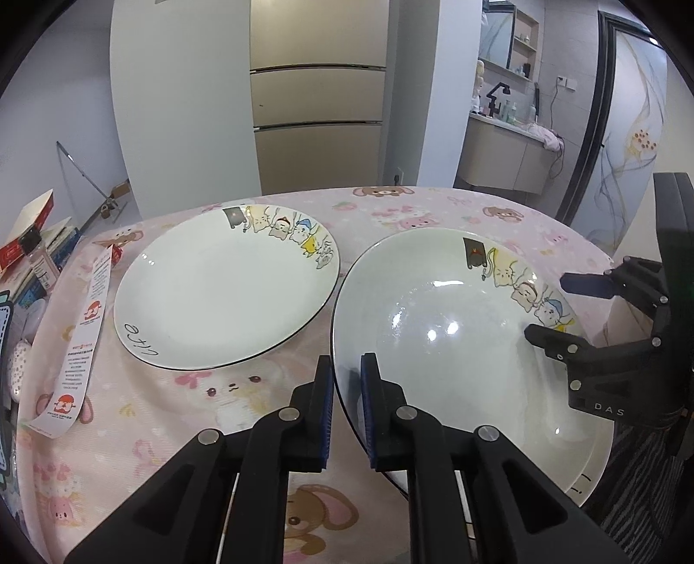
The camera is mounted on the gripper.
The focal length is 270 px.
farther of point (157, 247) and point (506, 222)	Point (506, 222).
nearer the camera, point (357, 467) or point (252, 373)	Point (357, 467).
point (166, 453) → point (124, 362) length	0.09 meters.
point (166, 453) depth	0.12 meters.
Distance (point (506, 222), point (357, 467))	0.40 meters.
point (124, 362) depth	0.16 meters.
camera-to-point (267, 418) distance	0.07 meters.
